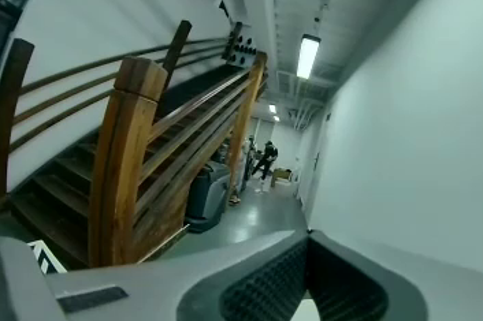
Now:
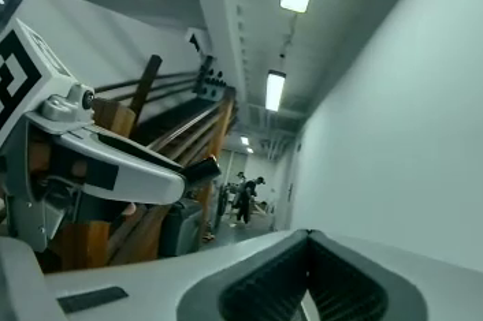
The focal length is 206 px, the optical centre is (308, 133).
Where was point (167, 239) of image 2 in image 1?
[195, 201]
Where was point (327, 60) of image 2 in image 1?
[365, 27]
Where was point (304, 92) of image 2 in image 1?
[337, 59]
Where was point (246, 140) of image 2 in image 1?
[274, 108]
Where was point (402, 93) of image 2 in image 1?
[457, 63]
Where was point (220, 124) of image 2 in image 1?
[251, 90]
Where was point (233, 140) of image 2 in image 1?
[261, 107]
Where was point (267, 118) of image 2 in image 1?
[297, 86]
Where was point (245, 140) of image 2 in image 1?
[273, 108]
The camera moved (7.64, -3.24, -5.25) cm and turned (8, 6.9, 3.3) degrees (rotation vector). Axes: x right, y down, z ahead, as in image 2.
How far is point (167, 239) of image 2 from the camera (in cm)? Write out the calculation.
In image 1: (195, 201)
Lens distortion: too large to triangulate
Depth ≈ 166.1 cm
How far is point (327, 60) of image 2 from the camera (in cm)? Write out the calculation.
In image 1: (365, 27)
Lens distortion: too large to triangulate
Depth ≈ 231.4 cm
